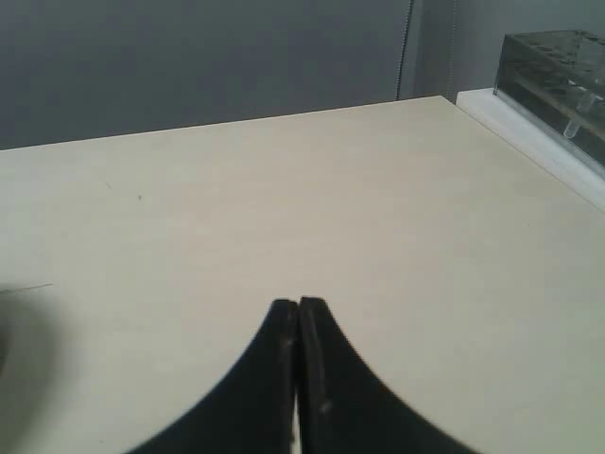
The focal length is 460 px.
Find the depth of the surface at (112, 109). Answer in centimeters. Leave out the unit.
88.2

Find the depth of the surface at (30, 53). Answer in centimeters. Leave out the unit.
80.0

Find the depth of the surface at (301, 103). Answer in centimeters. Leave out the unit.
96.7

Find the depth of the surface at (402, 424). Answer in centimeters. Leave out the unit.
6.6

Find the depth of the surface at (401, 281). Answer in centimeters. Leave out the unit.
38.4

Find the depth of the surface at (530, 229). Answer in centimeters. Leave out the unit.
43.4

